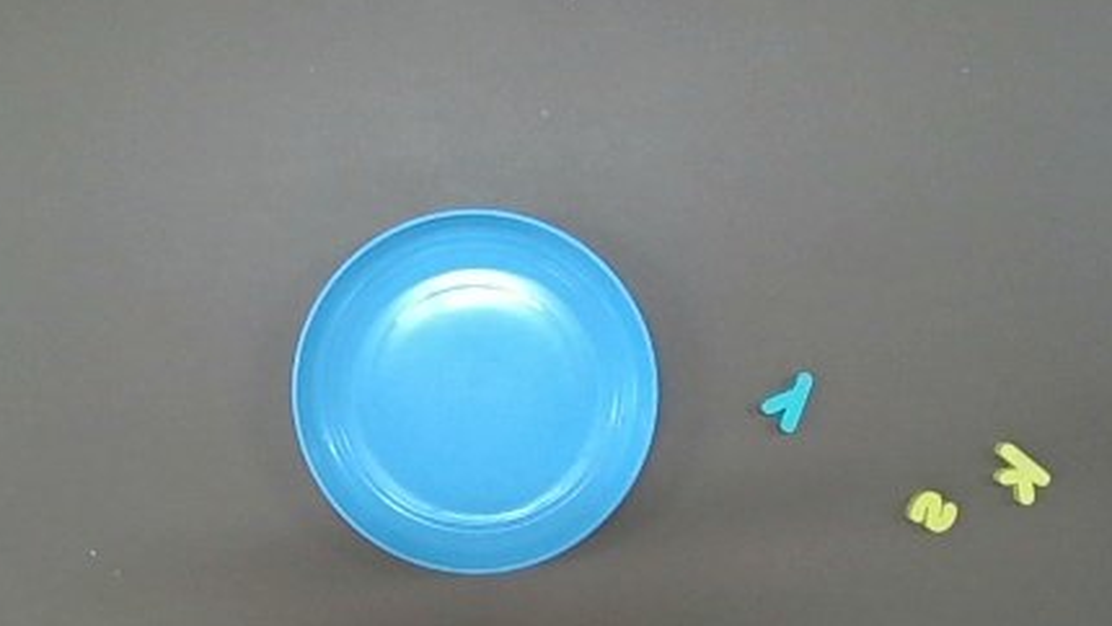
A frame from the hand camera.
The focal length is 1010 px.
(1) I'd like to know the width of the blue plate @ x=474, y=360. Reply in plain English.
Solution: The real width of the blue plate @ x=474, y=360 is roughly 19.7 centimeters.
(2) How much distance separates the camera from the blue plate @ x=474, y=360? Reply in plain English.
Solution: The blue plate @ x=474, y=360 has a depth from the camera of 55.7 centimeters.
